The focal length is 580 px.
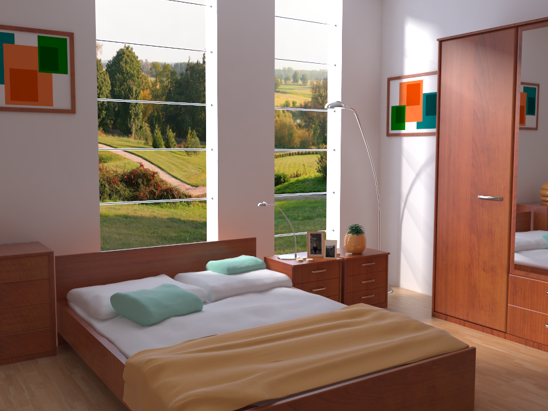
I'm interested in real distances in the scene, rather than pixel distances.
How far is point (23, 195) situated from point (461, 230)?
2.89 meters

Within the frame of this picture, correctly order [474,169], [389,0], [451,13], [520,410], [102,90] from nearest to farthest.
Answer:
[520,410] < [474,169] < [451,13] < [389,0] < [102,90]

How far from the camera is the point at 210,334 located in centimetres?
287

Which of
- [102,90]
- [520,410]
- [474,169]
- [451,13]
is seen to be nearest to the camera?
[520,410]

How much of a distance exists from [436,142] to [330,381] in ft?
7.71

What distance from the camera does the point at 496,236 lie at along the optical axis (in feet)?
12.3

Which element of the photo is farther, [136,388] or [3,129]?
[3,129]

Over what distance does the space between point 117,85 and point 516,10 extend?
3858 mm

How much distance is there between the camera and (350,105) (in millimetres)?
5046

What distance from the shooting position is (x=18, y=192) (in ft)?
12.0

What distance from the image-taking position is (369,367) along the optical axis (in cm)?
243

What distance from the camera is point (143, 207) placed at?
6271 millimetres

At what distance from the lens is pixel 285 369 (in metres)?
2.35

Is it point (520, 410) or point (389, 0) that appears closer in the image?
point (520, 410)

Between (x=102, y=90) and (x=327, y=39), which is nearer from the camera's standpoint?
(x=102, y=90)

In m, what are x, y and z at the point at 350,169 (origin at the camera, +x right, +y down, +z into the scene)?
(0.68, -0.32, 5.11)

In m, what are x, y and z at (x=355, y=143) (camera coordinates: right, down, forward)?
(0.72, -0.55, 5.11)

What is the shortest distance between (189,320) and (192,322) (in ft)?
0.13

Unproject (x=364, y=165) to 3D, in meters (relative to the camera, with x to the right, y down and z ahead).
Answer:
(0.81, -0.36, 5.19)

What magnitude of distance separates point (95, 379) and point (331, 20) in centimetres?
350

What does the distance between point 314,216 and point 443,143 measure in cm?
303

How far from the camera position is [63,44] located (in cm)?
371

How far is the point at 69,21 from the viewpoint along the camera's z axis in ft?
12.2
